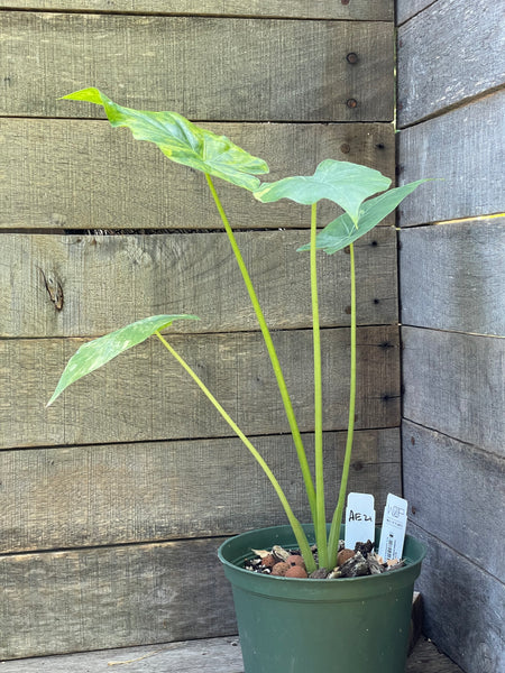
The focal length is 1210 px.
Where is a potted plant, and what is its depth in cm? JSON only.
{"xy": [286, 600], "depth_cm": 90.6}
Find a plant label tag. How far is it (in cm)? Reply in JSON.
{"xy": [393, 528], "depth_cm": 99.9}
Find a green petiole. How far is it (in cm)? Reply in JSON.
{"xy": [273, 355], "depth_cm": 93.1}
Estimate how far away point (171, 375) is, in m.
1.080
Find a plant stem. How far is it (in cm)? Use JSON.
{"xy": [317, 405], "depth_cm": 93.3}
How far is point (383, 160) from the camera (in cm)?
111.1
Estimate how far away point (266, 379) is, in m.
1.097
